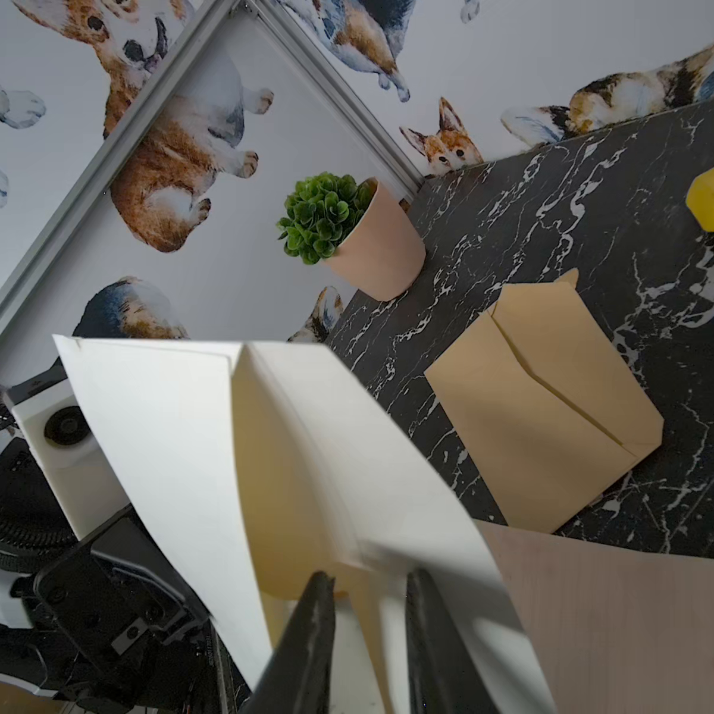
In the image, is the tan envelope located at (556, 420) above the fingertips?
Yes.
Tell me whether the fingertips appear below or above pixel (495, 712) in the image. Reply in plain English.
In the image, the fingertips are above pixel (495, 712).
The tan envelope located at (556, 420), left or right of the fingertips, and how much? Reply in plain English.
The lateral move that lines the hand up with the tan envelope located at (556, 420) is 14.0 cm right.
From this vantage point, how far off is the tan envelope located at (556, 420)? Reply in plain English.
Measured from the camera, the tan envelope located at (556, 420) is 30.7 cm away.
